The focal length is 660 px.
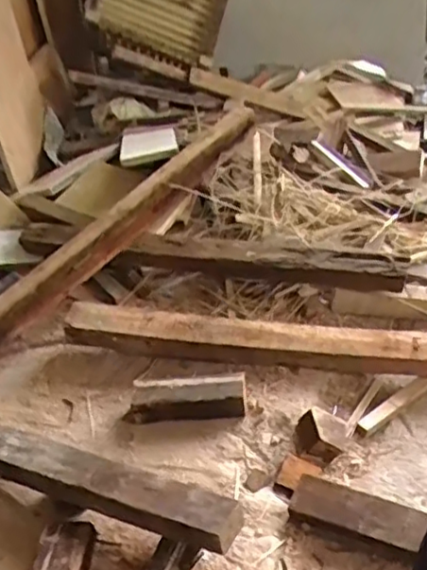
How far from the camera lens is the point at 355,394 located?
41.73 inches

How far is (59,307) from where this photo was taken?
4.041 feet

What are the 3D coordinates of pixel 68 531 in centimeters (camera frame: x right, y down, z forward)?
(-18.7, 31.7, 83.6)

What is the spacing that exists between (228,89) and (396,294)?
0.857m

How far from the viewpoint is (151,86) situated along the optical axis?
179.2 centimetres

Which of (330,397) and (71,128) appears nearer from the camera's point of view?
(330,397)

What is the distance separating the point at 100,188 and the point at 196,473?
2.401 ft

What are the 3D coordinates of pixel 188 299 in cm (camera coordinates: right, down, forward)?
(-4.5, 2.9, 126.0)

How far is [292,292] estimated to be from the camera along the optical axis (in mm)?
1247

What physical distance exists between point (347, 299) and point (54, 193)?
26.01 inches

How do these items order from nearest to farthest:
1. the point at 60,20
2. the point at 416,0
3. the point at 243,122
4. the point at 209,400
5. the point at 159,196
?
the point at 209,400 → the point at 159,196 → the point at 243,122 → the point at 416,0 → the point at 60,20

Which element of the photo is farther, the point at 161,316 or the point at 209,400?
the point at 161,316

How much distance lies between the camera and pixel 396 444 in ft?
3.225

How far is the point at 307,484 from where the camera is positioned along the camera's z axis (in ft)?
2.835

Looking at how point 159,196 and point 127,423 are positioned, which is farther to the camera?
point 159,196

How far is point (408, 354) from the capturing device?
1.060 meters

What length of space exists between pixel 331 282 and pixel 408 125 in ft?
2.499

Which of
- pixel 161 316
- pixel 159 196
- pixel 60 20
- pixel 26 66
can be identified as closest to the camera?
pixel 161 316

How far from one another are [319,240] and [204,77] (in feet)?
2.286

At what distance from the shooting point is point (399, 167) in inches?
58.94

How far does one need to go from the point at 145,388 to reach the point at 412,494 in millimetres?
435

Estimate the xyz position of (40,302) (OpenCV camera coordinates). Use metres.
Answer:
(-0.299, 0.035, 1.204)

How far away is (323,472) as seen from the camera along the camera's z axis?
940 millimetres
